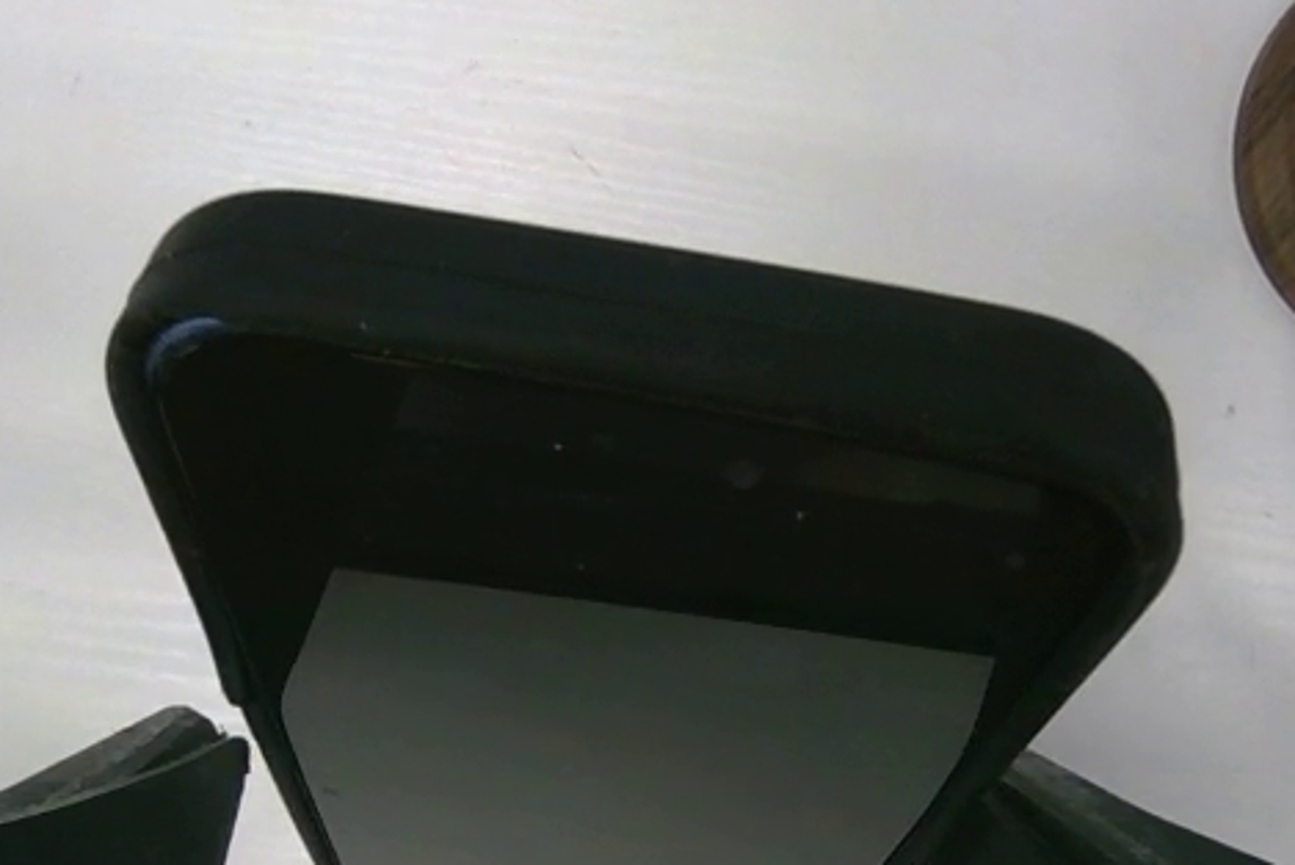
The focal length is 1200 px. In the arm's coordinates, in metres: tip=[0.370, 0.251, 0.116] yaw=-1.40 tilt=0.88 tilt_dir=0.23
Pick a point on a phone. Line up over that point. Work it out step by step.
Phone: at (675, 540)
Where the gripper would land: (570, 737)
Gap right in the image ≈ 0.013 m
Gap up in the image ≈ 0.022 m
Image right, in the arm's axes = (cos(yaw), sin(yaw)) = (cos(-1.40), sin(-1.40)) = (0.170, -0.985)
Image up, in the arm's axes = (-sin(yaw), cos(yaw)) = (0.985, 0.170)
Move = gap right · image right + gap up · image up = 0.013 · (0.170, -0.985) + 0.022 · (0.985, 0.170) = (0.024, -0.009) m
Goal = tip + move = (0.370, 0.251) + (0.024, -0.009) = (0.394, 0.242) m
Length of the move = √(0.024² + (-0.009)²) = 0.026 m
Lined up already (within 0.02 m)? 0.026 ≥ 0.02, so no
